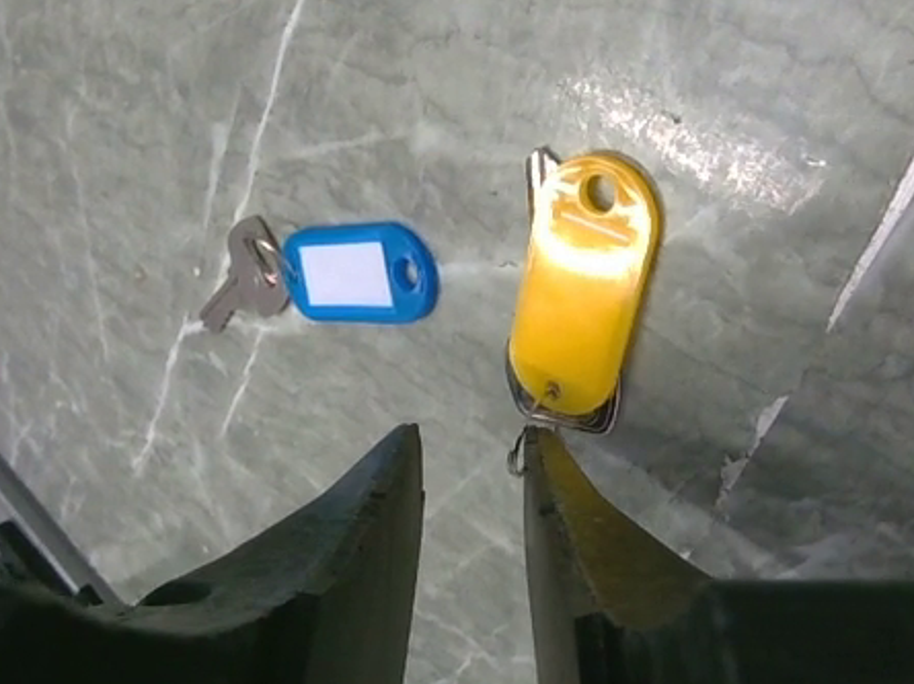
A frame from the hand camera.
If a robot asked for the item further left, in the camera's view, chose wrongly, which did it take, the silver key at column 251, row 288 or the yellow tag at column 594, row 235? The yellow tag
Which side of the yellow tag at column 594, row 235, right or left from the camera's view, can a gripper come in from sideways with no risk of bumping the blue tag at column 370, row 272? Right
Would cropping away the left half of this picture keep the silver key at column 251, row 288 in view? No
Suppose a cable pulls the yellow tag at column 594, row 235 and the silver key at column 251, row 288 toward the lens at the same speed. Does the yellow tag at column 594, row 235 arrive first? Yes
